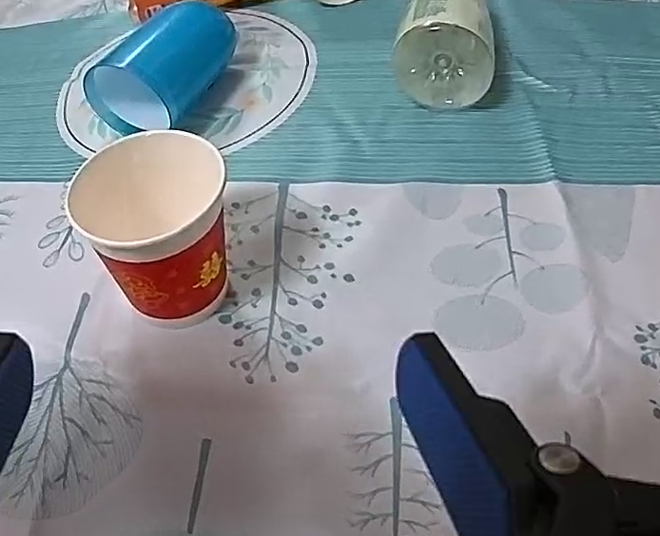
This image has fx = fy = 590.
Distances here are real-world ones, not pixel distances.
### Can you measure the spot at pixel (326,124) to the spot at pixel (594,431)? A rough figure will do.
Approximately 25 cm

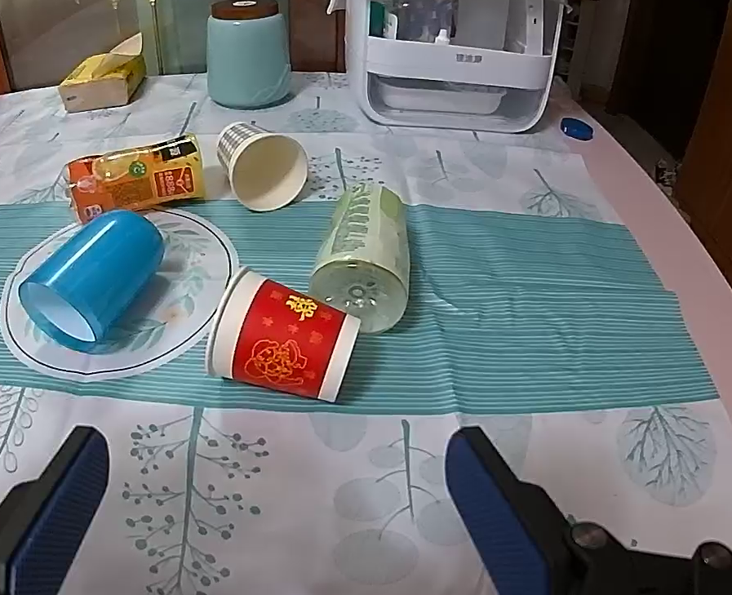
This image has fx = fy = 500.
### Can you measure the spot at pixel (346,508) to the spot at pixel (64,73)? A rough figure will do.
Approximately 85 cm

